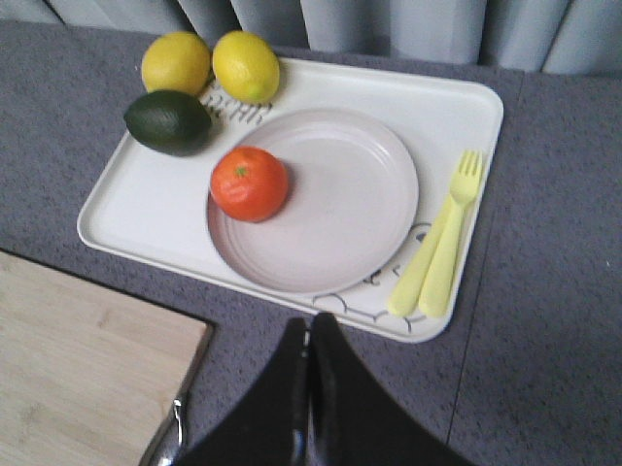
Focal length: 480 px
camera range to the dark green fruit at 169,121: 46.4 centimeters
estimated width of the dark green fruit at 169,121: 8.1 centimeters
